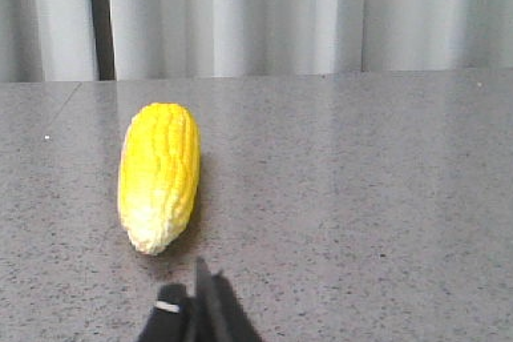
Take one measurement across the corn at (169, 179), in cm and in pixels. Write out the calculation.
Physical size ≈ 4.6 cm
Edge pixels: (118, 176), (198, 181)
Size in the image = sqrt((198 - 118)^2 + (181 - 176)^2) = 80 px
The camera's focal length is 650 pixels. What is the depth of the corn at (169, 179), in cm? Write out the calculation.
Distance from the camera = focal length * physical size / size in the image = 650 * 4.6 / 80 = 37.4 cm
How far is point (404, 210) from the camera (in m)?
0.40
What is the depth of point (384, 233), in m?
0.37
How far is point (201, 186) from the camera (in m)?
0.45
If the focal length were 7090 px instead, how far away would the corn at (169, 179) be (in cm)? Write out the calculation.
Distance from the camera = focal length * physical size / size in the image = 7090 * 4.6 / 80 = 407.7 cm
